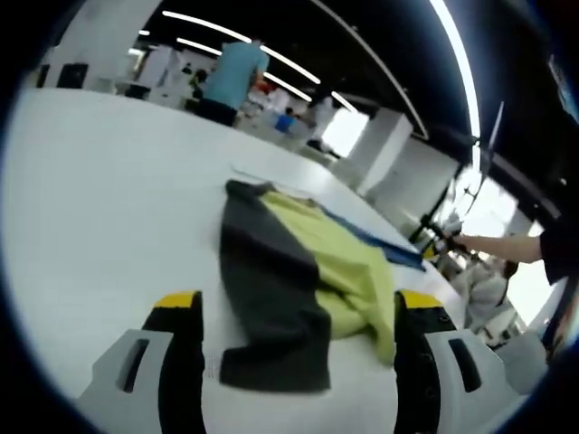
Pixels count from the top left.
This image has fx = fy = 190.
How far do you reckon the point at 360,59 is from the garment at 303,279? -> About 391.6 cm apart.
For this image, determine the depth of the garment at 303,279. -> I'd say 20.3 cm.
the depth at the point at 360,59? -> It's about 256.5 cm away.
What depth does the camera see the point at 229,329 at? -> Somewhere near 12.4 cm.
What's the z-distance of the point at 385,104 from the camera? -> Depth: 381.2 cm.
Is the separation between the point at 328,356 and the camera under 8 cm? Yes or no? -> no
